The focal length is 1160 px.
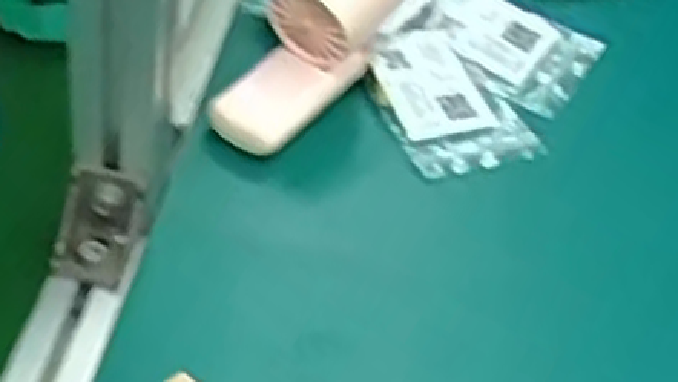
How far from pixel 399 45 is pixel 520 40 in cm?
7.7

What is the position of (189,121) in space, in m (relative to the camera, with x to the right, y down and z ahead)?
(-0.080, -0.037, 0.614)

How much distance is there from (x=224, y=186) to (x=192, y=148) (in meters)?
0.026

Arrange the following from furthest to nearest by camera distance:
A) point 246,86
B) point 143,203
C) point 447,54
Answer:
point 447,54 > point 246,86 > point 143,203

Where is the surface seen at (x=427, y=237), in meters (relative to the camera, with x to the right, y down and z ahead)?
(0.048, 0.025, 0.636)

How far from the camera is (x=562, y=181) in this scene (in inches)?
24.50

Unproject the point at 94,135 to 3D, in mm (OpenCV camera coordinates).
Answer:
(-112, -25, 523)

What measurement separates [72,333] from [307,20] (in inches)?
7.90

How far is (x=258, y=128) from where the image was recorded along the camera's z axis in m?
0.605

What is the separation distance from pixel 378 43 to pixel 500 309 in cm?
16.1

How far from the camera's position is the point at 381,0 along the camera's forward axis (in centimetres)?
60.9

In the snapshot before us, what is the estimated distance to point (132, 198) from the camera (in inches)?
21.17

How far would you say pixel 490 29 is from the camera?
68.5cm

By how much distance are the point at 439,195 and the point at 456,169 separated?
0.66 inches

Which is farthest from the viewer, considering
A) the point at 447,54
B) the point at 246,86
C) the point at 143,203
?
the point at 447,54

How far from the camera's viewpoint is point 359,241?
646 mm

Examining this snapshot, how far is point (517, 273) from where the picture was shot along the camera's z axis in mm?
635

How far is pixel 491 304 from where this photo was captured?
649mm

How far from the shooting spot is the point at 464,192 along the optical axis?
2.034ft

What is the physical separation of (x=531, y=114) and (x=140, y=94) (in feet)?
0.805

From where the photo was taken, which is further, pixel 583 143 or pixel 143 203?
pixel 583 143

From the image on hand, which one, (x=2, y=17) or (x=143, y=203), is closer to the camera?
(x=143, y=203)

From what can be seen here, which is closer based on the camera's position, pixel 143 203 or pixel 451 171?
pixel 143 203
